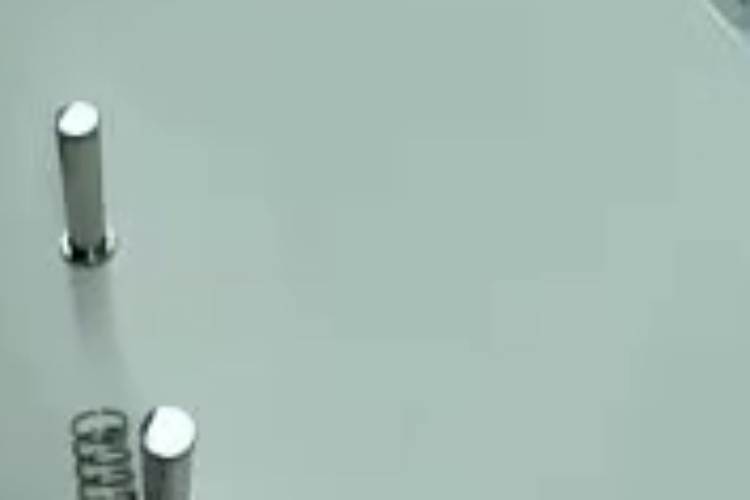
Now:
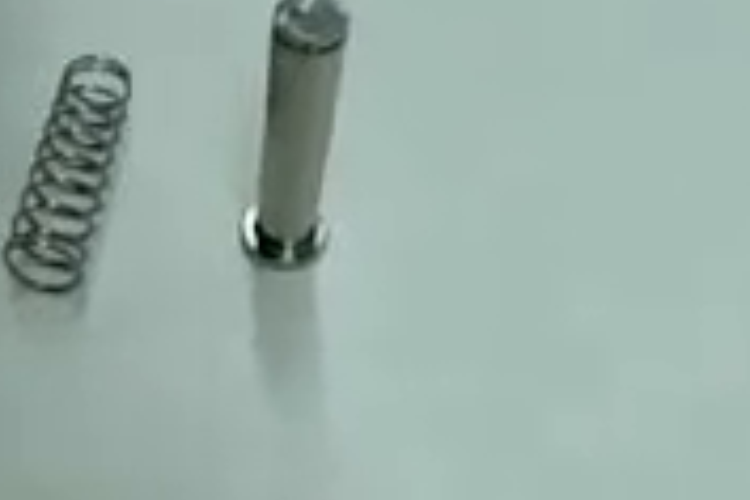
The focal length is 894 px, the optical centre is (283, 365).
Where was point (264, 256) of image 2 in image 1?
[77, 260]
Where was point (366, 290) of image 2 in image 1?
[141, 274]
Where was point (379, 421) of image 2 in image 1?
[151, 353]
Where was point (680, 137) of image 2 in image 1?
[367, 146]
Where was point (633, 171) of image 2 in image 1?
[328, 176]
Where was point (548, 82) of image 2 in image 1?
[270, 120]
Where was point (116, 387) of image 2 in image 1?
out of view
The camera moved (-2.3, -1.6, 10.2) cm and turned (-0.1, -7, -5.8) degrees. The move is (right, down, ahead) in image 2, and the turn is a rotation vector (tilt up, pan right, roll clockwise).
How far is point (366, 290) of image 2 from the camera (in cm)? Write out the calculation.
In image 1: (141, 274)
Lens distortion: small
With the camera's turn undone = (141, 274) rotated by (0.1, 7, 5.8) degrees = (261, 265)
Disparity in x = 261 - 366 = -105 px
Pixels from centre = 261 - 283 = -22 px
Depth = (focal length × move right - pixels from centre × move ahead) / disparity = (894 × (-2.3) - (-22) × 10.2) / (-105) = (-2056.2 - (-224.4)) / (-105) = -1831.8 / (-105) = 17.4 cm
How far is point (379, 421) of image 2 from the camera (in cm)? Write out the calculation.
In image 1: (151, 353)
Lens distortion: small
With the camera's turn undone = (151, 353) rotated by (0.1, 7, 5.8) degrees = (263, 344)
Disparity in x = 263 - 379 = -116 px
Pixels from centre = 263 - 283 = -20 px
Depth = (focal length × move right - pixels from centre × move ahead) / disparity = (894 × (-2.3) - (-20) × 10.2) / (-116) = (-2056.2 - (-204)) / (-116) = -1852.2 / (-116) = 16.0 cm
